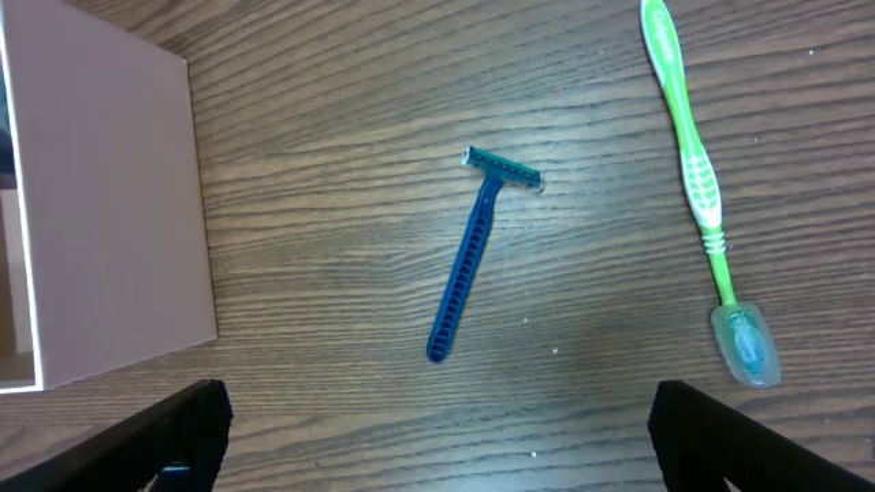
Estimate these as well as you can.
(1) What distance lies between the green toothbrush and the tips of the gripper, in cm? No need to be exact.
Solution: 16 cm
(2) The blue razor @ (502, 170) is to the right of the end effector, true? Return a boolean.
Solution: True
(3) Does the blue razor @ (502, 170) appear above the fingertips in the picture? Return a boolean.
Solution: True
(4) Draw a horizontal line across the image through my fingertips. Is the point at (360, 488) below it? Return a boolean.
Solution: True
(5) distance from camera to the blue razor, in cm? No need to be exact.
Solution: 23 cm
